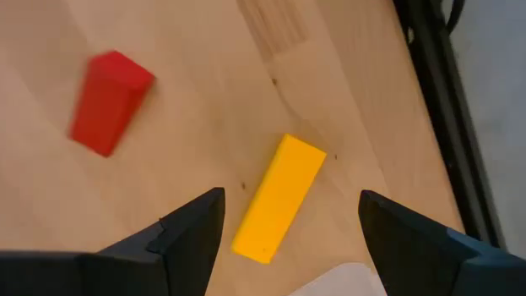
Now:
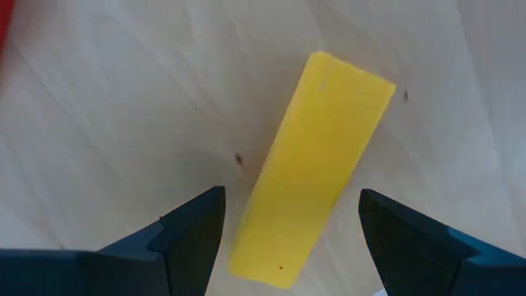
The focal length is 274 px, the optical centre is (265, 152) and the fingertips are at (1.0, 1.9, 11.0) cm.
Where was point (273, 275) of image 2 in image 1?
[259, 253]
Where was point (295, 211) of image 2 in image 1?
[272, 216]
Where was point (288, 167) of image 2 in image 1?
[270, 192]
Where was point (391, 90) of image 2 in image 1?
[324, 155]
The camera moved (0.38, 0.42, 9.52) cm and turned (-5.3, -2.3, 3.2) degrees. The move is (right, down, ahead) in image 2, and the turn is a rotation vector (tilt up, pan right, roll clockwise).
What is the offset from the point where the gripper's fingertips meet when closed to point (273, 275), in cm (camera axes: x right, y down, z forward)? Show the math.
Match in image 1: (259, 253)
Lens distortion: small
Corrected for the turn = (259, 253) rotated by (5.3, 2.3, -3.2) degrees = (275, 225)
Parallax in y = 225 - 275 = -50 px
Pixels from centre = 225 - 152 = 73 px
Depth = (focal length * move down - pixels from centre * move ahead) / parallax = (274 * 0.42 - 73 * 9.52) / (-50) = (115.08 - 694.96) / (-50) = -579.88 / (-50) = 11.6 cm
Right of the camera = (x - centre x) * depth / focal length = (273 - 265) * 11.6 / 274 = 0.3 cm
Down from the camera = (y - centre y) * depth / focal length = (275 - 152) * 11.6 / 274 = 5.2 cm
From the fingertips = (right, down, depth) - fingertips = (0.3, 5.2, 11.6) - (1.0, 1.9, 11.0) = (-0.7, 3.3, 0.6) cm
Would the fingertips close on that exact spot? no
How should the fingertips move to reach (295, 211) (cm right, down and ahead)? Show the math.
Match in image 1: (272, 216)
Lens distortion: small
Corrected for the turn = (272, 216) rotated by (5.3, 2.3, -3.2) degrees = (286, 189)
Parallax in y = 189 - 211 = -22 px
Pixels from centre = 189 - 152 = 37 px
Depth = (focal length * move down - pixels from centre * move ahead) / parallax = (274 * 0.42 - 37 * 9.52) / (-22) = (115.08 - 352.24) / (-22) = -237.16 / (-22) = 10.8 cm
Right of the camera = (x - centre x) * depth / focal length = (295 - 265) * 10.8 / 274 = 1.2 cm
Down from the camera = (y - centre y) * depth / focal length = (211 - 152) * 10.8 / 274 = 2.3 cm
From the fingertips = (right, down, depth) - fingertips = (1.2, 2.3, 10.8) - (1.0, 1.9, 11.0) = (0.2, 0.4, -0.2) cm
Would the fingertips close on that exact spot? yes
